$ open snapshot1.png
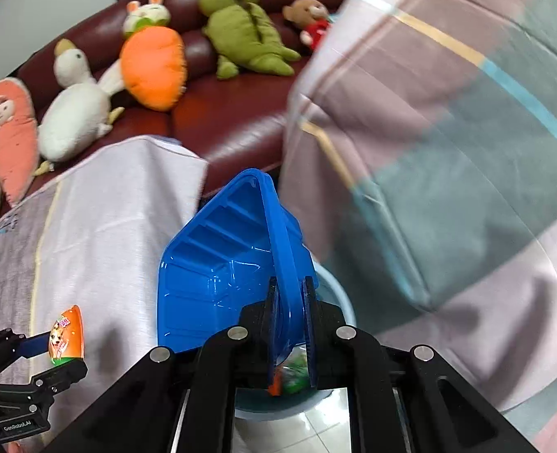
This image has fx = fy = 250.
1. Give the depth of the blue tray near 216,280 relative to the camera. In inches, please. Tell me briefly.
Around 8.6 in.
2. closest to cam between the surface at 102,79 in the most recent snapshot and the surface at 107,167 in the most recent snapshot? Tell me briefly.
Closer: the surface at 107,167 in the most recent snapshot
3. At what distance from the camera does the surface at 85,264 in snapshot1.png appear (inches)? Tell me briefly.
Approximately 11.6 in.
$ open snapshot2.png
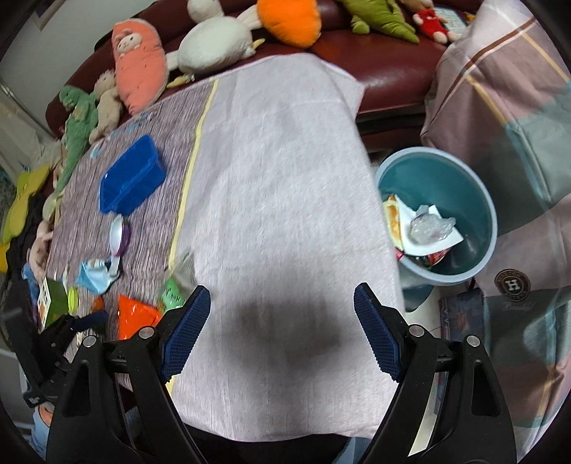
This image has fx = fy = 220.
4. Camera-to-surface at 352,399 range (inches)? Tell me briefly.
Close to 6.3 in.
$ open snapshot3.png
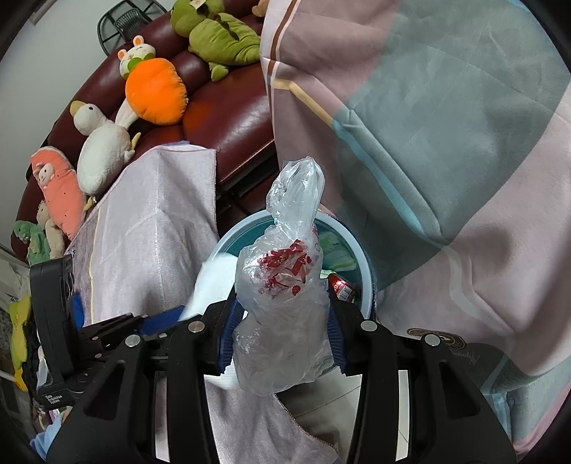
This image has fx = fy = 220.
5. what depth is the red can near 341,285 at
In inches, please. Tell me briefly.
The camera is 13.0 in from the red can near 341,285.
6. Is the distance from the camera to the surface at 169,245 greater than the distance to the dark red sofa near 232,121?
No.
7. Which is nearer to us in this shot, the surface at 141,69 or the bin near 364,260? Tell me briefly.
The nearer one is the bin near 364,260.
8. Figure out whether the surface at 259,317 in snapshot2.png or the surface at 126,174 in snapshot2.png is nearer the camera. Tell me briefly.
the surface at 259,317 in snapshot2.png
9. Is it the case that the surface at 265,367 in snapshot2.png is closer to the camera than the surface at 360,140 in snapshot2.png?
Yes.
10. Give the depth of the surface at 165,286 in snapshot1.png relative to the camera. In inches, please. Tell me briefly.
The depth is 7.5 in.
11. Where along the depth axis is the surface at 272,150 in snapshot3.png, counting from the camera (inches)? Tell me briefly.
Estimated at 21.6 in.
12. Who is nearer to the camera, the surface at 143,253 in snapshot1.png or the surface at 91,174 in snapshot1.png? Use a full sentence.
It looks like the surface at 143,253 in snapshot1.png is nearer.
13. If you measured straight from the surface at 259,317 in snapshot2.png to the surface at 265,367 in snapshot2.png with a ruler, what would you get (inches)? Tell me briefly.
I'd say 2.2 in.
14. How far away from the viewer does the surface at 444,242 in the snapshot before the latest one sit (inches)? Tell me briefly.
12.0 in from the camera.
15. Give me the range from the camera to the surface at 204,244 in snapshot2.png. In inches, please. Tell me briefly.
10.4 in or so.
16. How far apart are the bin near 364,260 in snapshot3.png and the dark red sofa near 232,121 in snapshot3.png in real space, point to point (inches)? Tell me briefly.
Estimated: 18.4 in.
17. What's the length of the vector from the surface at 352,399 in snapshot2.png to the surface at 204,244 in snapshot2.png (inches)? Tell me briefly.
Looks like 9.7 in.
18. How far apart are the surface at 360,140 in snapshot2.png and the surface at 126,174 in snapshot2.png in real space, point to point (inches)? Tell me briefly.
Somewhere around 17.1 in.
